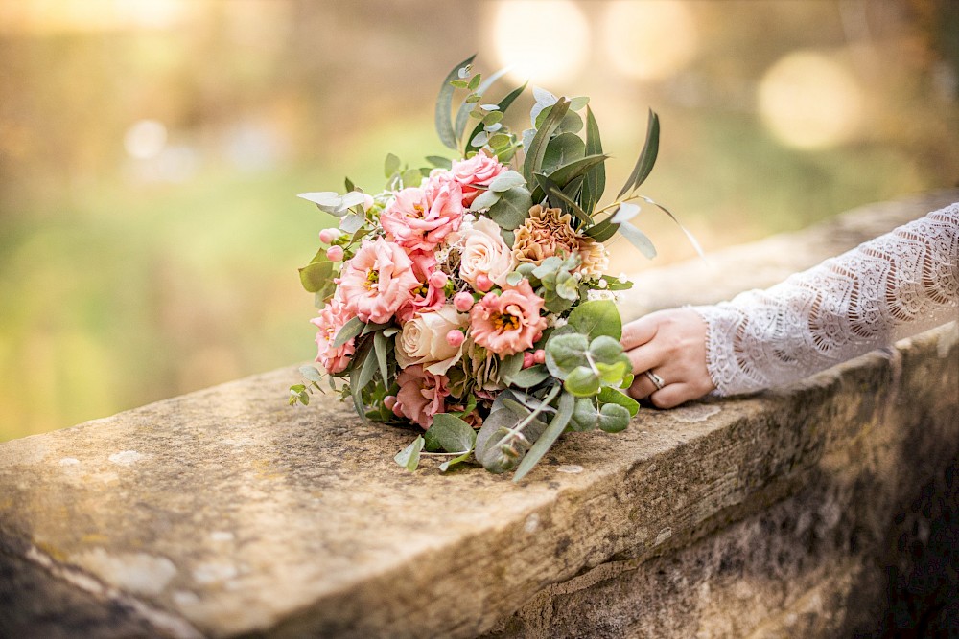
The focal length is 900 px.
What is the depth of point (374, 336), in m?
0.730
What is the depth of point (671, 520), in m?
0.770
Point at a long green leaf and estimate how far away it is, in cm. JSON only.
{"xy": [595, 170], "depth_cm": 74.3}
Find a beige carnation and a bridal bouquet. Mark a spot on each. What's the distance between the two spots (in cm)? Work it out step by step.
Beige carnation: pixel (545, 236), depth ≈ 72.0 cm
Bridal bouquet: pixel (482, 285), depth ≈ 70.4 cm
Difference across the image ≈ 6.4 cm
Depth difference = 72.0 − 70.4 = 1.6 cm
Straight-line distance = √(difference across the image² + depth difference²) = √(6.4² + 1.6²) = 6.6 cm
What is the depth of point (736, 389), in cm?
85.3
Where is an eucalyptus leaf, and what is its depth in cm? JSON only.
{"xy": [448, 105], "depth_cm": 83.5}
